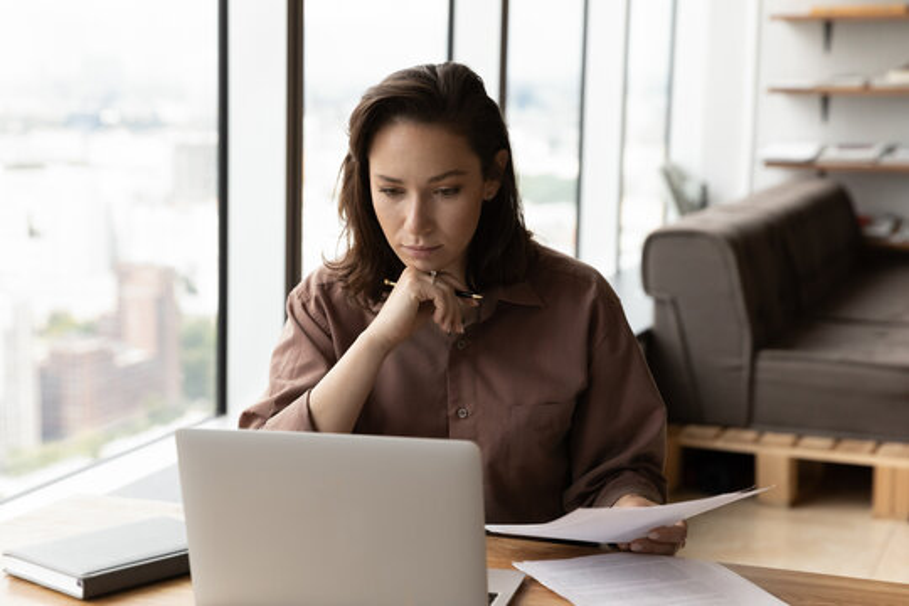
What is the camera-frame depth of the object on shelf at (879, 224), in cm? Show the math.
Opposite edges: (859, 221), (901, 221)
Real size across the line of sight: about 21.7 cm
Apparent size = 901 - 859 = 42 px
Focal length: about 1210 px
Depth = focal length * real size / apparent size = 1210 * 21.7 / 42 = 625.2 cm
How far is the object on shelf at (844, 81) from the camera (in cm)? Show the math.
Opposite edges: (822, 81), (867, 80)
Real size across the line of sight: about 22.8 cm
Apparent size = sqrt((867 - 822)^2 + (81 - 80)^2) = 45 px
Depth = focal length * real size / apparent size = 1210 * 22.8 / 45 = 613.1 cm
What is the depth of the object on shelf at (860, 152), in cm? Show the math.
Opposite edges: (820, 153), (886, 153)
Real size across the line of sight: about 33.2 cm
Apparent size = 886 - 820 = 66 px
Depth = focal length * real size / apparent size = 1210 * 33.2 / 66 = 608.7 cm
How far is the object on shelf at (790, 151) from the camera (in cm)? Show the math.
Opposite edges: (758, 153), (821, 151)
Real size across the line of sight: about 32.4 cm
Apparent size = sqrt((821 - 758)^2 + (153 - 151)^2) = 63 px
Depth = focal length * real size / apparent size = 1210 * 32.4 / 63 = 622.3 cm
